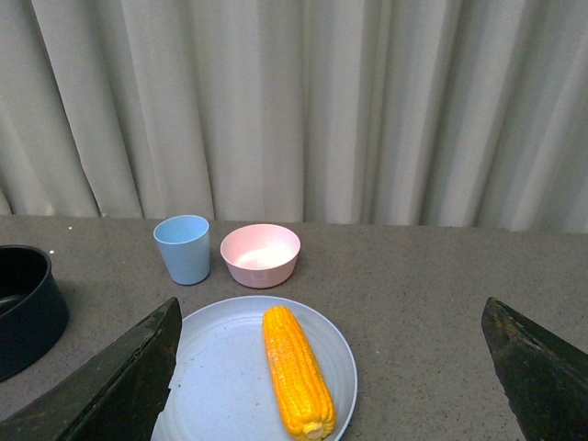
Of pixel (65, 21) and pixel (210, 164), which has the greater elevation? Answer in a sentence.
It's pixel (65, 21).

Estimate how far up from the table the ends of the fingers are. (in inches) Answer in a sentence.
The tips are 11.0 inches up.

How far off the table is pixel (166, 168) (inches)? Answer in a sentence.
Its height is 4.4 inches.

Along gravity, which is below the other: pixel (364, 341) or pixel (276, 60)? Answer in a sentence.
It's pixel (364, 341).

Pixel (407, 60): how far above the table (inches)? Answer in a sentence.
Its height is 11.1 inches.

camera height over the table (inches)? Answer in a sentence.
The camera is at 13.8 inches.

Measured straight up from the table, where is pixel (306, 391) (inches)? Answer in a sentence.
It's 2.0 inches up.

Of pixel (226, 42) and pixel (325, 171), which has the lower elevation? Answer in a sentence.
It's pixel (325, 171).

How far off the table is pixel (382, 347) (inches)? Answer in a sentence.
It's 0.0 inches up.

